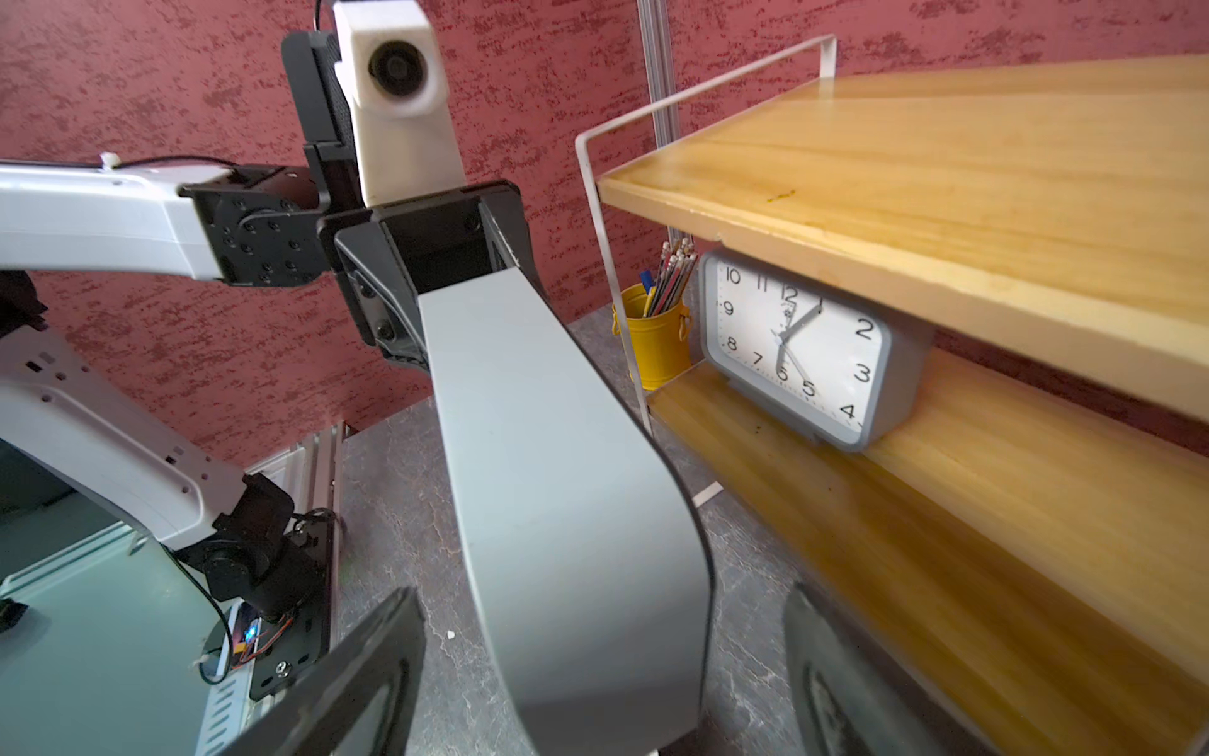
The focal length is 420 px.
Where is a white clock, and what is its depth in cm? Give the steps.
Pixel: (820, 353)
Opposite edges: (705, 319), (914, 396)
Size in pixels = sqrt((914 - 705)^2 + (396 - 319)^2) = 223 px
Real size ≈ 14.9 cm
Distance = focal length * real size / size in pixels = 420 * 14.9 / 223 = 28.1 cm
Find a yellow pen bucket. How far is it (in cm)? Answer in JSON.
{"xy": [657, 334], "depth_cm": 55.4}
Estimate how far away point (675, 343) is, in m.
0.571
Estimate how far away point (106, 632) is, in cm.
52.3
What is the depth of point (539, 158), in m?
0.712
